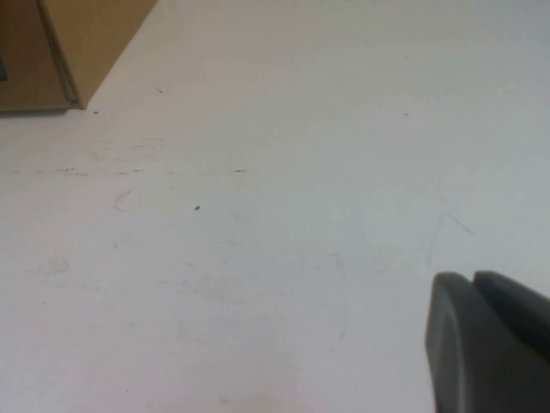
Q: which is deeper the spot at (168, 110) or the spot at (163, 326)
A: My answer is the spot at (168, 110).
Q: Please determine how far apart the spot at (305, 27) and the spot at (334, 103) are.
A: Best guess: 16.4 centimeters.
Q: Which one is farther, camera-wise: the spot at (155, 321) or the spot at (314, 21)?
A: It would be the spot at (314, 21).
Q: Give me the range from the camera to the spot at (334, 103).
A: About 43.2 centimeters from the camera.
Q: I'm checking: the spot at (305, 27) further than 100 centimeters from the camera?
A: Nope
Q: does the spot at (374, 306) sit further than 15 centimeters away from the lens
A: Yep
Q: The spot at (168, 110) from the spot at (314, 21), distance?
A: The distance is about 21.6 centimeters.
